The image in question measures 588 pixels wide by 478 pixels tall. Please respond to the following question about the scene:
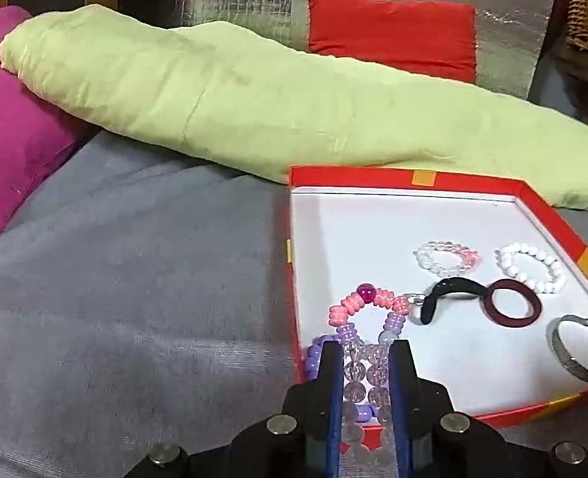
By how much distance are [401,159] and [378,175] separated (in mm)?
43

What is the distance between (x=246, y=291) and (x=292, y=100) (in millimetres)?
207

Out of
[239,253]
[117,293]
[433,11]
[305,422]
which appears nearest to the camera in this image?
[305,422]

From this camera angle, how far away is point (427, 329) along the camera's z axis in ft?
0.74

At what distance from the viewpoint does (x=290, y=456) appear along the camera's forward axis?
0.07 metres

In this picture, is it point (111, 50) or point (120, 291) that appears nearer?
point (120, 291)

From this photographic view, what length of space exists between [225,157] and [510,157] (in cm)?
33.2

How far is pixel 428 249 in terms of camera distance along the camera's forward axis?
294 mm

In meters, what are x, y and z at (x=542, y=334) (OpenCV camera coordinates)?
(0.172, 0.067, 0.217)

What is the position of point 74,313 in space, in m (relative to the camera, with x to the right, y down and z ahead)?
(-0.156, 0.049, 0.229)

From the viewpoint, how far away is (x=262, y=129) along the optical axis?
35.7cm

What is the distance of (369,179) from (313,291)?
15.7cm

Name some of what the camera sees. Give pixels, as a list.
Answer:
- multicolour beaded strand (361,325)

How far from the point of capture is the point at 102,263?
10.72 inches

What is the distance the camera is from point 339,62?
61.3cm

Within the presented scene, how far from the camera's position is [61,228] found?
305 mm

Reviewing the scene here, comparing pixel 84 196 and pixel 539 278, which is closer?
pixel 539 278

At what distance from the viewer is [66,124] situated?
1.260 feet
